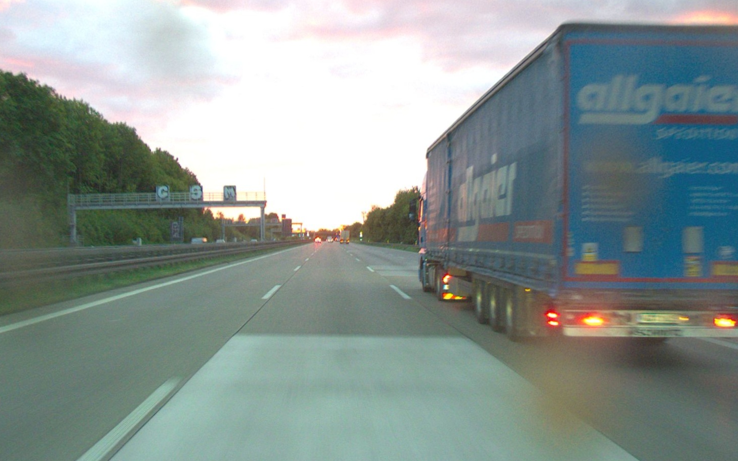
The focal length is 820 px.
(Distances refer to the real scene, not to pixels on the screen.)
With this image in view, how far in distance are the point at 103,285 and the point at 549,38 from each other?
16.4 meters

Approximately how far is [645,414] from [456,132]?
11.7 m

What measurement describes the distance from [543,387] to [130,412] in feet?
13.4

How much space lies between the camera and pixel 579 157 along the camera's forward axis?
30.8 ft

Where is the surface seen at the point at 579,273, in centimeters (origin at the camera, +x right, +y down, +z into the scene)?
(229, 45, 900)

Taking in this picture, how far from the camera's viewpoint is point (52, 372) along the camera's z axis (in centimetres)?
893

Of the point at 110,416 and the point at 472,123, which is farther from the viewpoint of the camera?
the point at 472,123

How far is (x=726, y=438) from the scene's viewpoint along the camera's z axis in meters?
6.29

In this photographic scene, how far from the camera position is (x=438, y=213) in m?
21.3

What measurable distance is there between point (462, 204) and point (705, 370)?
836 centimetres

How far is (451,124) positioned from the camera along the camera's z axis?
61.6 feet

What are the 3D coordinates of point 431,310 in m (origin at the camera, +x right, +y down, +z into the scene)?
(1.33, 1.63, 17.42)

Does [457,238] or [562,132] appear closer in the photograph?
[562,132]

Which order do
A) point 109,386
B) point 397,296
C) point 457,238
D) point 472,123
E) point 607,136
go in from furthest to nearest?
1. point 397,296
2. point 457,238
3. point 472,123
4. point 607,136
5. point 109,386

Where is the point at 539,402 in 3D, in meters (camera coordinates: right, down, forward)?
(1.58, 1.52, 7.62)

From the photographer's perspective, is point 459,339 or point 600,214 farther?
point 459,339

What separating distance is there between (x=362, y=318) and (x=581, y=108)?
7213 millimetres

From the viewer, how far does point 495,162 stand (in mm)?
13982

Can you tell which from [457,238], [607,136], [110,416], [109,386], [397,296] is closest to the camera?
[110,416]

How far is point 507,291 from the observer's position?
43.7 feet

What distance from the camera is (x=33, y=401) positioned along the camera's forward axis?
287 inches

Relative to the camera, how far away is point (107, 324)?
1389 centimetres

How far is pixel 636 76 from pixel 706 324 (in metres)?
2.69
